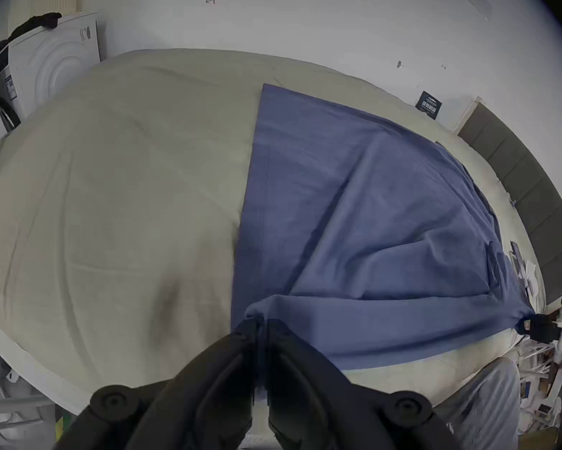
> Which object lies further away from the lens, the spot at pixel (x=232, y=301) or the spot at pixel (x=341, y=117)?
Out of the spot at pixel (x=232, y=301) and the spot at pixel (x=341, y=117), the one further from the camera is the spot at pixel (x=341, y=117).
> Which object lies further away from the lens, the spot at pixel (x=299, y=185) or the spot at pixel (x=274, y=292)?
Out of the spot at pixel (x=299, y=185) and the spot at pixel (x=274, y=292), the one further from the camera is the spot at pixel (x=299, y=185).
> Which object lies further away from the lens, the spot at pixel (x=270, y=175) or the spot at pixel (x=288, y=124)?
Out of the spot at pixel (x=270, y=175) and the spot at pixel (x=288, y=124), the one further from the camera is the spot at pixel (x=288, y=124).
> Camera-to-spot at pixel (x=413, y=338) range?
The spot at pixel (x=413, y=338) is at a depth of 16.1 cm.
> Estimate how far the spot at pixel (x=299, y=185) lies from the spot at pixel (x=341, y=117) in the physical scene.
The spot at pixel (x=341, y=117) and the spot at pixel (x=299, y=185) sit about 23.8 cm from each other.
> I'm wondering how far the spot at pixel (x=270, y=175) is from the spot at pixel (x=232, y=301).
The real-world distance between the spot at pixel (x=232, y=301) and the spot at pixel (x=270, y=175) is approximately 13.5 cm.
